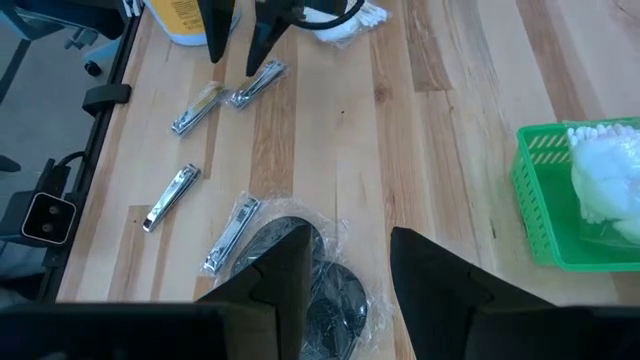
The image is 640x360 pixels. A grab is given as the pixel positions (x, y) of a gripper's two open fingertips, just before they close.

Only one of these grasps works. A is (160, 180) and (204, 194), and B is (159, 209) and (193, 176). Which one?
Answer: A

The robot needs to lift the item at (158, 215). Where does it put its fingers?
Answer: [[160, 190], [183, 206]]

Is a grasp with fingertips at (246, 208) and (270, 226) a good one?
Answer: No

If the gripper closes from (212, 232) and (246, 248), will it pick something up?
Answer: Yes

